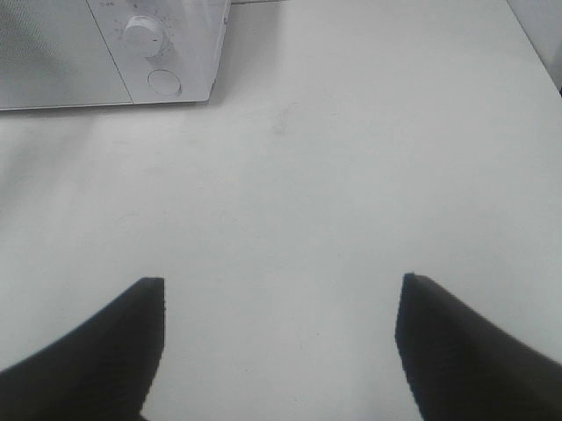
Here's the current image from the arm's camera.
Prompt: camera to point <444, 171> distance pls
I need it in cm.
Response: 43.5

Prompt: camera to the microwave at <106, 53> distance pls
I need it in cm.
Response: 45.7

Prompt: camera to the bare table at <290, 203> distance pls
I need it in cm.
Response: 42.6

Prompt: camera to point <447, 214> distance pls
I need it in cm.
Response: 40.3

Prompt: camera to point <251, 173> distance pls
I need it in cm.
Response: 45.5

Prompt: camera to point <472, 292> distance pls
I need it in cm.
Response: 35.4

